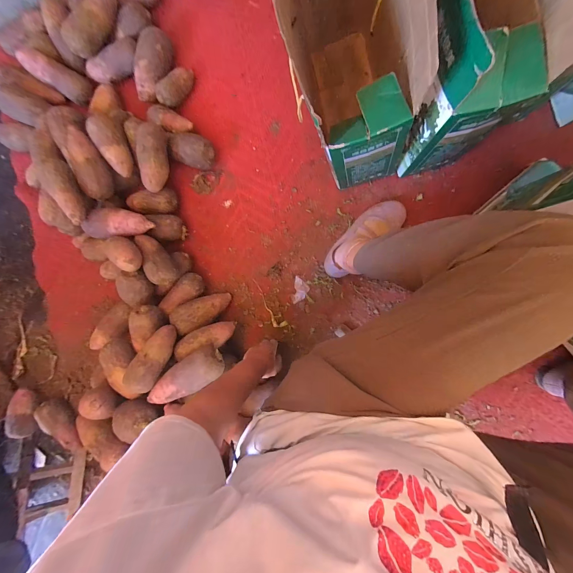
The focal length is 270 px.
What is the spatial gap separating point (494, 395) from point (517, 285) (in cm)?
54.0

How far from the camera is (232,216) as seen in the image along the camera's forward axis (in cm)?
72.0

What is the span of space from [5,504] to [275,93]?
109.2 cm

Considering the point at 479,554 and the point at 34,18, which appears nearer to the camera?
the point at 479,554

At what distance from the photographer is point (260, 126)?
2.247ft

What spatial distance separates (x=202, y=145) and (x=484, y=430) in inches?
38.40

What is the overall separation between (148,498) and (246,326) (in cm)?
55.2

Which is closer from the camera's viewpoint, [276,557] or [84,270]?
[276,557]

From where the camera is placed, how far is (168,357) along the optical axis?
599 mm

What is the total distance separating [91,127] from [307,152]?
0.493 meters

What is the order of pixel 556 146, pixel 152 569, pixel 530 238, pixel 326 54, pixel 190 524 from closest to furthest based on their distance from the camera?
pixel 152 569 → pixel 190 524 → pixel 530 238 → pixel 326 54 → pixel 556 146

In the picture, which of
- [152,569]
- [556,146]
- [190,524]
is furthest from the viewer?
[556,146]

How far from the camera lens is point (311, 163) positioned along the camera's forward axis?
67.3 cm

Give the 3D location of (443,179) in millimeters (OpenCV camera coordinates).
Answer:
(378, -257, 639)

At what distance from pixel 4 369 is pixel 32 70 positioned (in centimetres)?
81.7

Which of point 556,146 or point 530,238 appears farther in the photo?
point 556,146

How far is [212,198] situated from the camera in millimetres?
717

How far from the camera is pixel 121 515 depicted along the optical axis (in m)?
0.159

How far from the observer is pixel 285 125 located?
26.39 inches

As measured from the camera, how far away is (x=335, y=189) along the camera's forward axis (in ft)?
2.202

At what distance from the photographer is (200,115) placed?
0.702 m

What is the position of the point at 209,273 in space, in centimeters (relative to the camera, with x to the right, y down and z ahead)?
(-20.7, -3.6, 71.6)

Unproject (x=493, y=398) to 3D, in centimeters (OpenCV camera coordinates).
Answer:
(50.3, 27.3, 64.6)
